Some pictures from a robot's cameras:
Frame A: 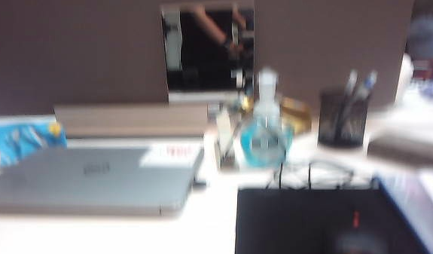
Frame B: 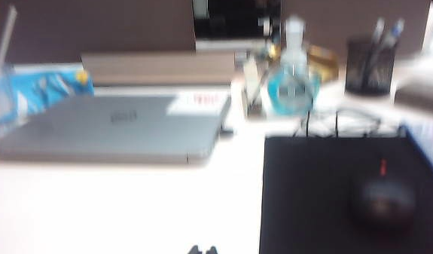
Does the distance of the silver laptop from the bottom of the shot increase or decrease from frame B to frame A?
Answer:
decrease
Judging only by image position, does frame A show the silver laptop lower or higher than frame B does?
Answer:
lower
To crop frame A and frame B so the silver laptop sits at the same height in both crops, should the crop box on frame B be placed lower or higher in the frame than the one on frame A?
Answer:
higher
